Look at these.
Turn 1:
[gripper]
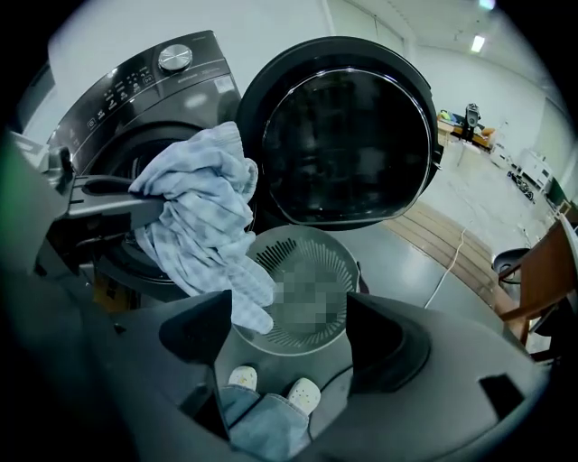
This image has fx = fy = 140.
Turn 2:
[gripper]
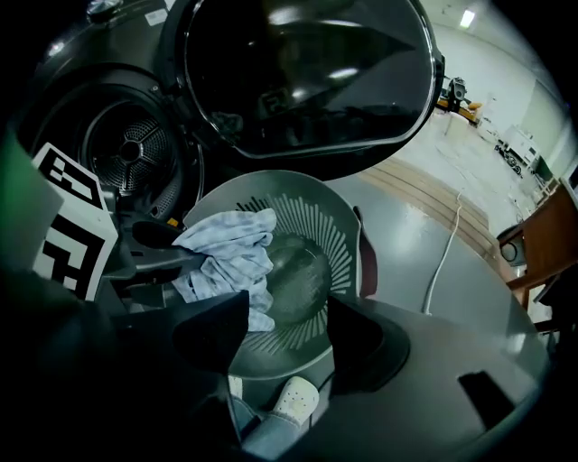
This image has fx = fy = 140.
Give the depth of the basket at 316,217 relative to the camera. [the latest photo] Approximately 29.0 cm
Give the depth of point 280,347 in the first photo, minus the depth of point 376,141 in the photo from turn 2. 8.9 cm
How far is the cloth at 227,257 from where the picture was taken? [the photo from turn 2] Approximately 14.6 cm
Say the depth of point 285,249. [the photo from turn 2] Approximately 46.6 cm
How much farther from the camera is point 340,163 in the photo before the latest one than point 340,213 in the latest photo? 4.3 cm
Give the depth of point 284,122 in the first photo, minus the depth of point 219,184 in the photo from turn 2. -14.3 cm
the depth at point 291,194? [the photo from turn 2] Approximately 28.3 cm
